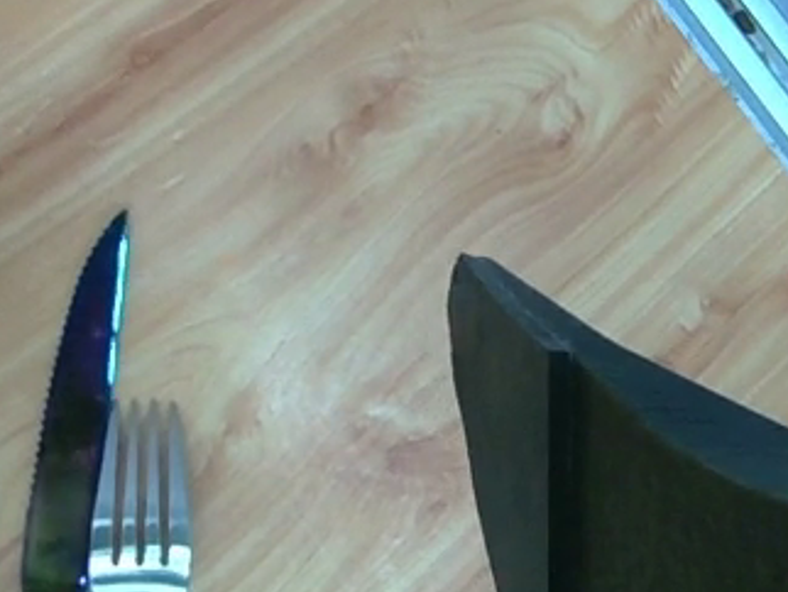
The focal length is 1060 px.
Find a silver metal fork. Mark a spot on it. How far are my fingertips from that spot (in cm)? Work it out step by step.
Where the fingertips would meet: at (200, 288), depth: about 14.9 cm
Silver metal fork: at (140, 561), depth: about 28.1 cm
Forward = object depth - fingertip depth = 28.1 - 14.9 = 13.2 cm
Right of the fingertips: about -2.1 cm
Down from the fingertips: about 9.0 cm
Total distance = sqrt(forward^2 + right^2 + down^2) = sqrt(13.2^2 + (-2.1)^2 + 9.0^2) = 16.1 cm
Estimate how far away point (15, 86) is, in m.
0.313
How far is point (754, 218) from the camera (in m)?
0.335
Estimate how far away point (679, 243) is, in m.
0.331
